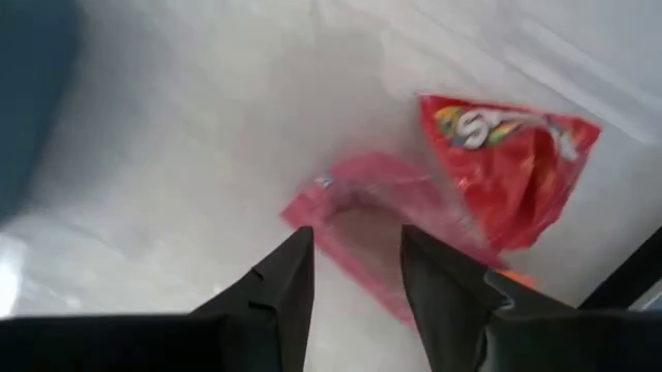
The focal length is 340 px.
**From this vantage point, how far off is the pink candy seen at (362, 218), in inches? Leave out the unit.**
6.5

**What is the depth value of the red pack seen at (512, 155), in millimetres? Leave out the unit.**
129

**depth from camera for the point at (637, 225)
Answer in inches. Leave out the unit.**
6.5

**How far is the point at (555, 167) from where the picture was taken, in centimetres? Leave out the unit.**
12.9

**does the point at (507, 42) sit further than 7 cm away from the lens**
yes

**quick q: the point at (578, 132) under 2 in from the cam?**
no

